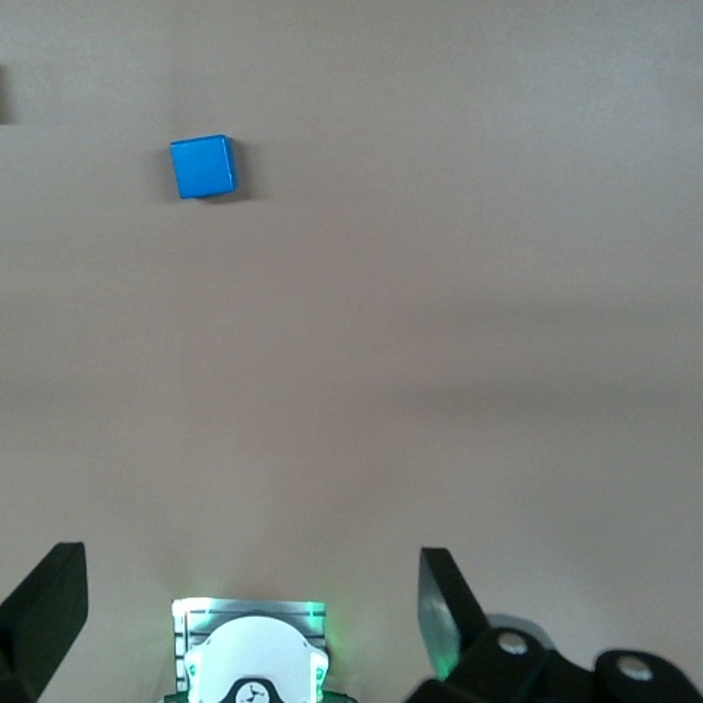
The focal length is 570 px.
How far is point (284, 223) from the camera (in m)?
0.564
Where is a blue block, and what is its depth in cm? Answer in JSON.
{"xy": [202, 160], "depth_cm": 50.4}
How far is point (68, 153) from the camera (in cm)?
54.0
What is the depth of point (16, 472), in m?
0.647
